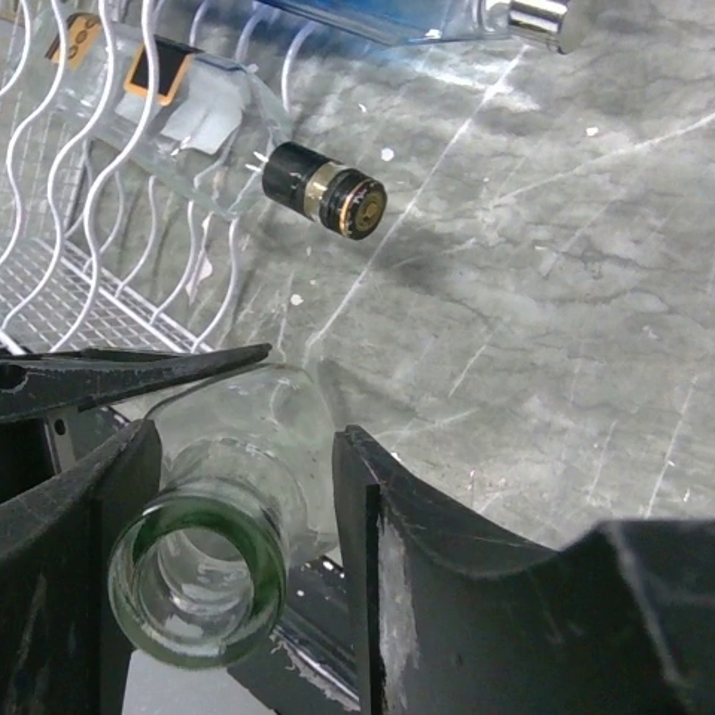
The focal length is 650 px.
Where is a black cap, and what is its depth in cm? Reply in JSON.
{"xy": [350, 197], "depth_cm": 27.7}
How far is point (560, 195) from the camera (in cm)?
28.0
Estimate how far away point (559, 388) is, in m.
0.286
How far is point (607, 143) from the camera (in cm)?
26.7
